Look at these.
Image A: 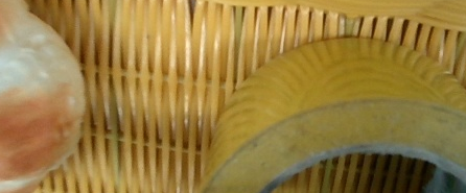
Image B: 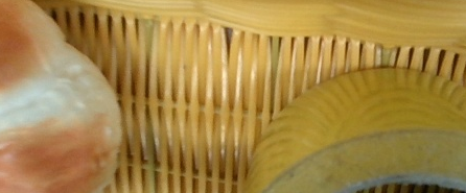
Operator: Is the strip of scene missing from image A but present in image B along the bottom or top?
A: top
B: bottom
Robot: A
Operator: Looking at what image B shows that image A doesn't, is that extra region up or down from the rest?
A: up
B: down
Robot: A
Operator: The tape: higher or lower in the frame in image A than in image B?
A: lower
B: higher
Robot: B
